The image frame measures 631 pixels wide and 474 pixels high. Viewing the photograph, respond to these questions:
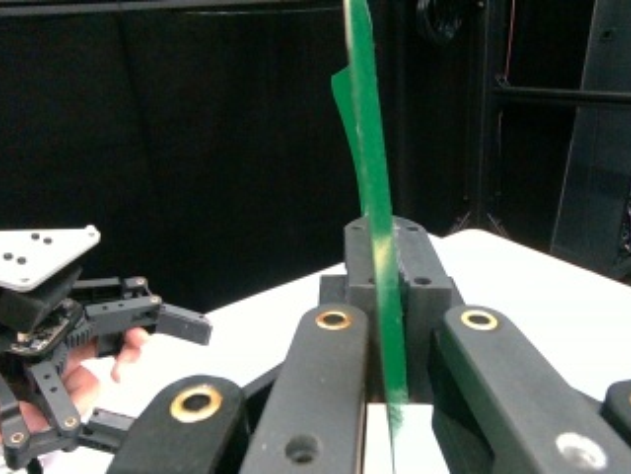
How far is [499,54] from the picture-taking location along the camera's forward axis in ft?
4.11

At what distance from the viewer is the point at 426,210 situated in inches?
55.99

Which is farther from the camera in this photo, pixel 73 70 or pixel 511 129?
pixel 511 129

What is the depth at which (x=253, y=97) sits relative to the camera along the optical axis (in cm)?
102.7

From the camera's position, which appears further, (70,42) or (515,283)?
(70,42)

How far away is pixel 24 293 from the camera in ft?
0.80

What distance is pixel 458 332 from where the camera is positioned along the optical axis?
0.07 m

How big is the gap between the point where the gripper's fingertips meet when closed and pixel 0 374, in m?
0.24

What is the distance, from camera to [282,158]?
3.611 ft

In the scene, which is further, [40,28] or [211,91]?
[211,91]

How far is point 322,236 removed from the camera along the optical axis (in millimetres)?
1220

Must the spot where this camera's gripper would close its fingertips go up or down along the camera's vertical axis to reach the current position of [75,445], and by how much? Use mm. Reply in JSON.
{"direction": "down", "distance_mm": 102}

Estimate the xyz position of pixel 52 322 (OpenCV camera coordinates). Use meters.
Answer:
(-0.161, 0.053, 0.272)

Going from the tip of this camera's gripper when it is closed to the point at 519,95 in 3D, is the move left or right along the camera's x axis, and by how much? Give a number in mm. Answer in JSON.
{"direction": "right", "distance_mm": 581}

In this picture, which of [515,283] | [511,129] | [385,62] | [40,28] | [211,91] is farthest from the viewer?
[511,129]

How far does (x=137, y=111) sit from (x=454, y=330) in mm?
988

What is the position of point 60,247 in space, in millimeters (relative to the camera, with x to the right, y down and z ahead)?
(-149, 6, 260)

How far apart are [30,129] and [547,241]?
158.3 cm

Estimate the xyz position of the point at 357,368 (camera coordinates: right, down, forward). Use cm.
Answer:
(0.6, 1.9, 6.2)

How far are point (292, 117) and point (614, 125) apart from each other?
99.9 cm

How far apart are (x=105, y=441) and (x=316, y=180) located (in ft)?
3.19

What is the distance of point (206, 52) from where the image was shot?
0.95m

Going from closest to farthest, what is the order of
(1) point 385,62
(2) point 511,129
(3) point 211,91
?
(3) point 211,91 → (1) point 385,62 → (2) point 511,129

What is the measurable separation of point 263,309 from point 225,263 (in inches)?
24.32

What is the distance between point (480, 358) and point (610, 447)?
0.063 ft

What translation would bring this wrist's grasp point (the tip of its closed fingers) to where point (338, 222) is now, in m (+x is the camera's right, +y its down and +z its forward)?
(0.051, -0.051, 1.122)

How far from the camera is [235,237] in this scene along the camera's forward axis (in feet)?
3.60
